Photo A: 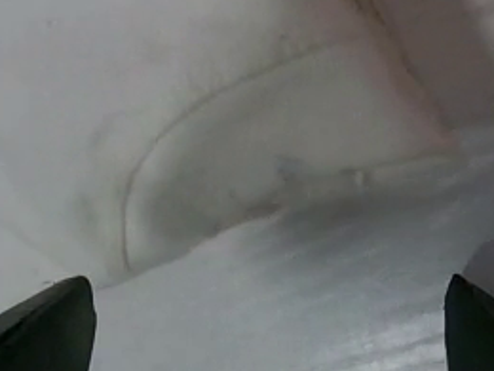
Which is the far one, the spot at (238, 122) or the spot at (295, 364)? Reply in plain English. The more distant is the spot at (295, 364).
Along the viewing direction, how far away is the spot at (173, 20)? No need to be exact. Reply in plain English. 15 cm, roughly.
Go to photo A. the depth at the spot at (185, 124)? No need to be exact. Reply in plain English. The depth is 16 cm.
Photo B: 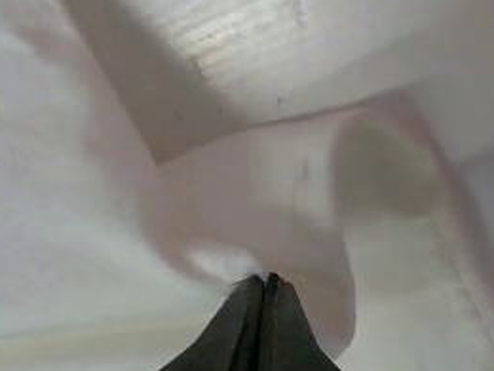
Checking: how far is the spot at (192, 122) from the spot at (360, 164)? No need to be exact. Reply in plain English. Estimated: 5 cm.
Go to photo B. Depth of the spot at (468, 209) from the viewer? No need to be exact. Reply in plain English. About 18 cm.
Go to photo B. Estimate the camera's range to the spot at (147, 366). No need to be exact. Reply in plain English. Looks like 20 cm.
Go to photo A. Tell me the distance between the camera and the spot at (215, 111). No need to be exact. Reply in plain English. It's 15 cm away.
